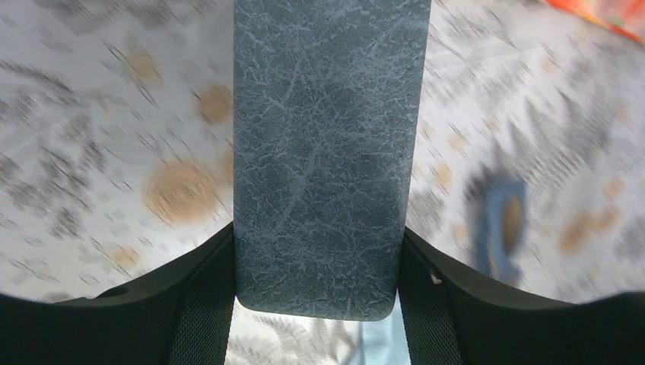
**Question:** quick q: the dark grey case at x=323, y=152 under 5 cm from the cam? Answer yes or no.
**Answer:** no

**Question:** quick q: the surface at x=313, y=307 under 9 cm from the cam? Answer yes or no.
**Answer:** no

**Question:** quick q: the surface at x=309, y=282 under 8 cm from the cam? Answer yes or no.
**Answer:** no

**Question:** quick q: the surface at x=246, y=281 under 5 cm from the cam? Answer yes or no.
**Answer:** no

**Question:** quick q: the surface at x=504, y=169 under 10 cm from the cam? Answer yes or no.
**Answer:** no

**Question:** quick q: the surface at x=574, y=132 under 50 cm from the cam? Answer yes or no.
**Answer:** yes

